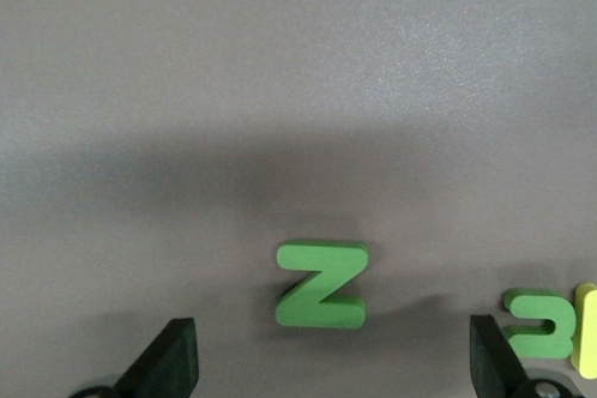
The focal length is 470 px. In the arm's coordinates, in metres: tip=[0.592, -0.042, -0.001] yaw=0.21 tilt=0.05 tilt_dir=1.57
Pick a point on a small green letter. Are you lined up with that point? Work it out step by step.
Small green letter: pixel (549, 342)
Where the gripper would land: (333, 324)
Gap right in the image ≈ 0.077 m
Gap up in the image ≈ -0.007 m
Image right, in the arm's axes = (cos(yaw), sin(yaw)) = (cos(0.21), sin(0.21)) = (0.978, 0.208)
Image up, in the arm's axes = (-sin(yaw), cos(yaw)) = (-0.208, 0.978)
Move = gap right * image right + gap up * image up = 0.077 * (0.978, 0.208) + (-0.007) * (-0.208, 0.978) = (0.077, 0.009) m
New position = tip + move = (0.592, -0.042) + (0.077, 0.009) = (0.669, -0.033) m
Distance to move = sqrt(0.077^2 + 0.009^2) = 0.078 m
Lined up (within 0.02 m)? 0.078 >= 0.02, so no
